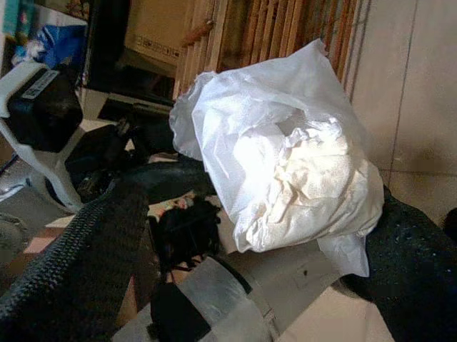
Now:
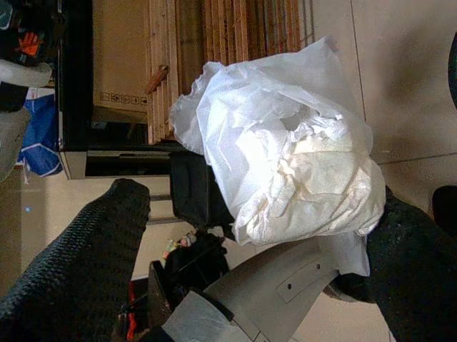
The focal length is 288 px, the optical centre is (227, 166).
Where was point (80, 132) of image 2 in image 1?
[105, 72]
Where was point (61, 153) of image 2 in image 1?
[83, 89]
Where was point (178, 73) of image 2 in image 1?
[223, 31]
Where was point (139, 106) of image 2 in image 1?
[170, 58]
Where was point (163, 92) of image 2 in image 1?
[201, 49]
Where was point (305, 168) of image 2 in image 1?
moved
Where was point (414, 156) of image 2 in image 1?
[441, 170]
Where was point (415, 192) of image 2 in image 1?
[432, 205]
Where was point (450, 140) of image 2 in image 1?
out of view
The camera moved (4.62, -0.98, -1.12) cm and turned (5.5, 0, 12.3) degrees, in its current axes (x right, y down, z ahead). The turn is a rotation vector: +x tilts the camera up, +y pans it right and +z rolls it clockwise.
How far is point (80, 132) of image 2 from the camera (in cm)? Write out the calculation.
In image 1: (105, 72)
Lens distortion: small
With the camera's turn undone = (105, 72) rotated by (-5.5, 0, -12.3) degrees = (94, 129)
Shift in x = 94 − 80 = 14 px
Pixels from centre = 94 − 227 = -133 px
Depth = (focal length × move right − pixels from centre × move ahead) / shift = (288 × 4.62 − (-133) × (-1.12)) / 14 = (1330.56 − 148.96) / 14 = 1181.6 / 14 = 84.4 cm
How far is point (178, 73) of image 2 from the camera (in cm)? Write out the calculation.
In image 1: (223, 31)
Lens distortion: small
With the camera's turn undone = (223, 31) rotated by (-5.5, 0, -12.3) degrees = (198, 67)
Shift in x = 198 − 178 = 20 px
Pixels from centre = 198 − 227 = -29 px
Depth = (focal length × move right − pixels from centre × move ahead) / shift = (288 × 4.62 − (-29) × (-1.12)) / 20 = (1330.56 − 32.48) / 20 = 1298.08 / 20 = 64.9 cm
